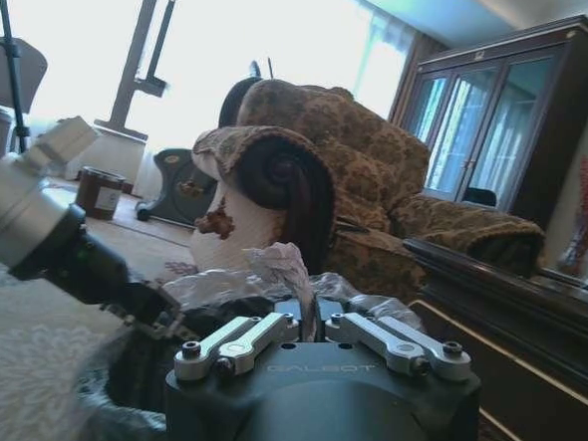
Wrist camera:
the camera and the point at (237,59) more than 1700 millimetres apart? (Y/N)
Y

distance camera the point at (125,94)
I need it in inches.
The point at (125,94) sits about 122 inches away.

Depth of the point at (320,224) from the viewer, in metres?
Depth: 1.11 metres.

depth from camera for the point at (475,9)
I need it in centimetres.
Approximately 313 centimetres.

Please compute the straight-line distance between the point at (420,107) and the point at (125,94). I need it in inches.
Close to 105 inches.

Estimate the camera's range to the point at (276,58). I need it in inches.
Approximately 138 inches.

